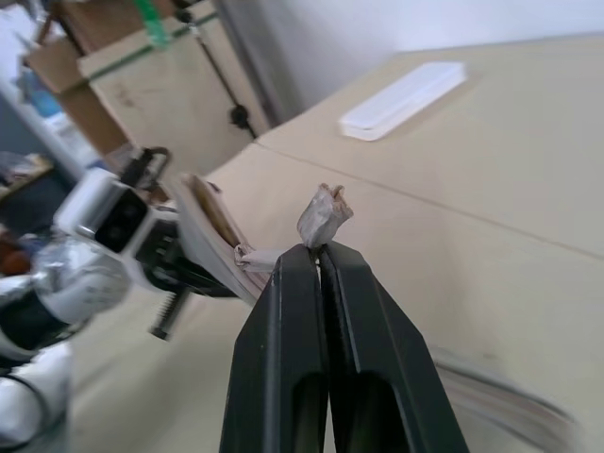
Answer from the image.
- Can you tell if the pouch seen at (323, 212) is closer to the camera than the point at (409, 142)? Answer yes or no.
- yes
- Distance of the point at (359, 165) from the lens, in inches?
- Somewhere near 19.8 in.
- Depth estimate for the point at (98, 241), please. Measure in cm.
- The point at (98, 241) sits about 24.5 cm away.
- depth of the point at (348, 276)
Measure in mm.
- Roughly 74 mm.
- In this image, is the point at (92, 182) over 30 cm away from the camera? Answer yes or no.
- no
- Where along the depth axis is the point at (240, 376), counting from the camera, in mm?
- The depth is 60 mm.
